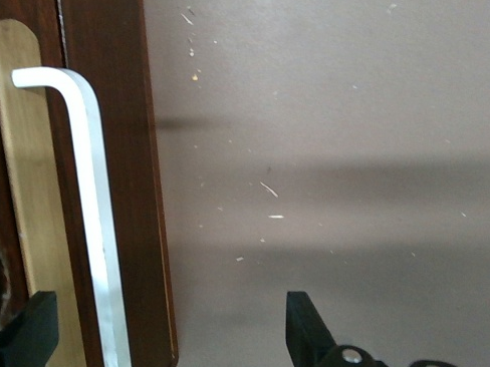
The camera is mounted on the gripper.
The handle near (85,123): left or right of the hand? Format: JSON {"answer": "left"}
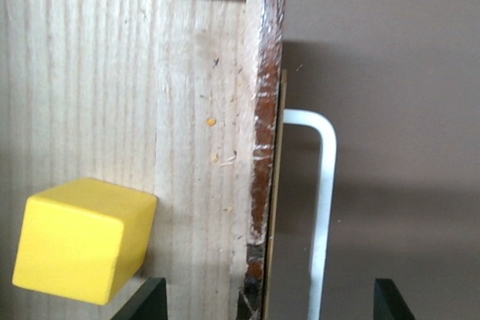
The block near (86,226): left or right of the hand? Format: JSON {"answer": "left"}
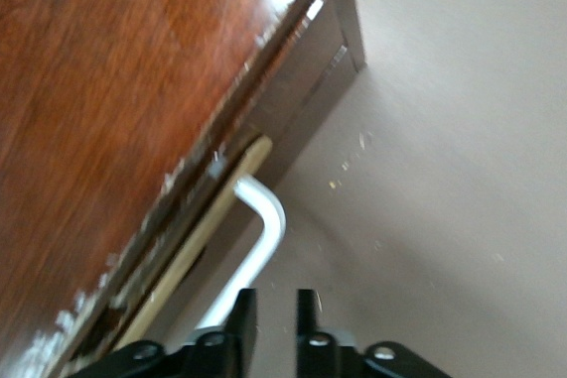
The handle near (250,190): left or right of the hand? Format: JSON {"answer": "left"}
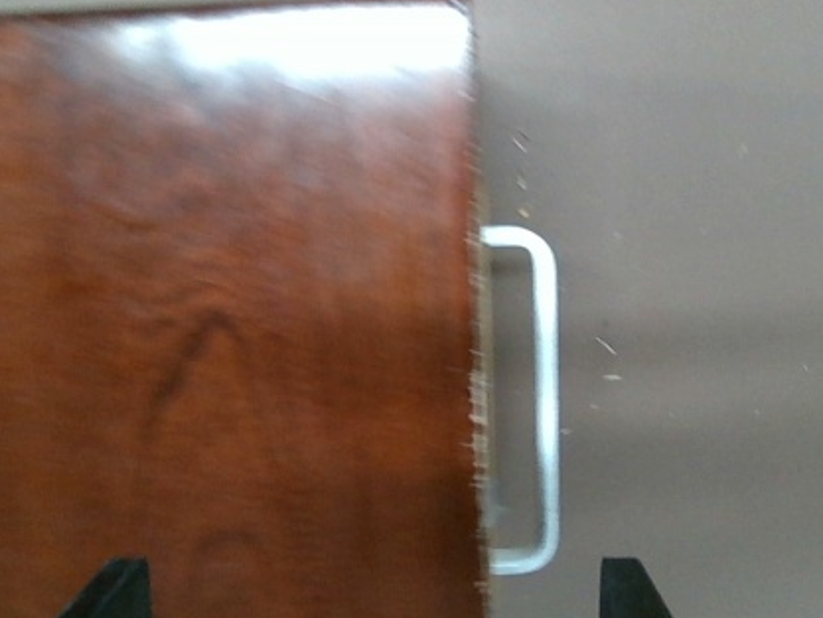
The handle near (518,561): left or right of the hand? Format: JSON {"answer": "right"}
